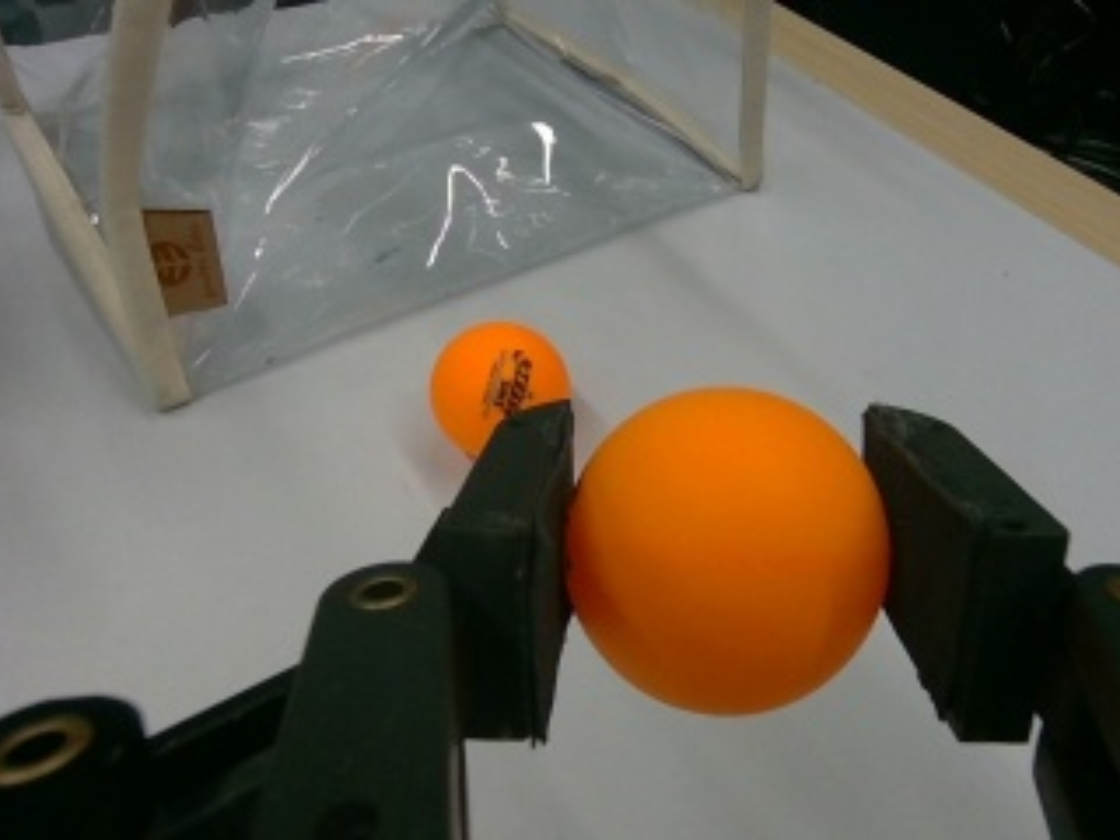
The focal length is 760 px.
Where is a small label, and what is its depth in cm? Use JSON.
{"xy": [180, 229], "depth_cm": 21.7}
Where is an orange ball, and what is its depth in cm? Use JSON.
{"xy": [726, 533], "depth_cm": 7.6}
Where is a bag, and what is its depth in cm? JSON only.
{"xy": [309, 166], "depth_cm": 32.3}
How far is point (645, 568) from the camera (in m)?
0.077
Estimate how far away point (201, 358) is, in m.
0.247
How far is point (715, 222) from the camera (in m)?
0.321
